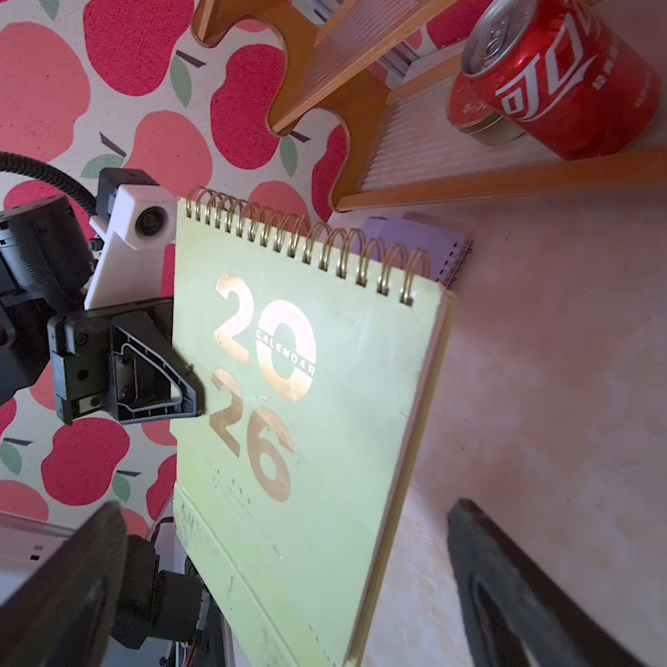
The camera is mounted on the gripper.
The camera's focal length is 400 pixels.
Depth comparison of the yellow-green calendar located at (313, 349) and the red can located at (548, 64): the farther is the red can.
In real life, the red can located at (548, 64) is about 12 cm long.
